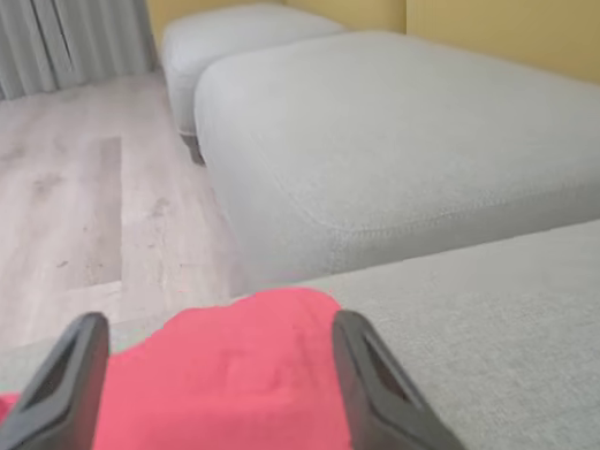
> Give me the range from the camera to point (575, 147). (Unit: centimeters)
around 70.3 cm
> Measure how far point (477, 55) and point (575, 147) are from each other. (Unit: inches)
around 20.0 in
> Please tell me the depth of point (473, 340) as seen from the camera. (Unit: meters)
around 0.358 m
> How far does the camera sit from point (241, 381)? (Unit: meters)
around 0.218 m
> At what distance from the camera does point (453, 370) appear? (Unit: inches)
around 13.1 in
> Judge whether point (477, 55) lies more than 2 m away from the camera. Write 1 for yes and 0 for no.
0
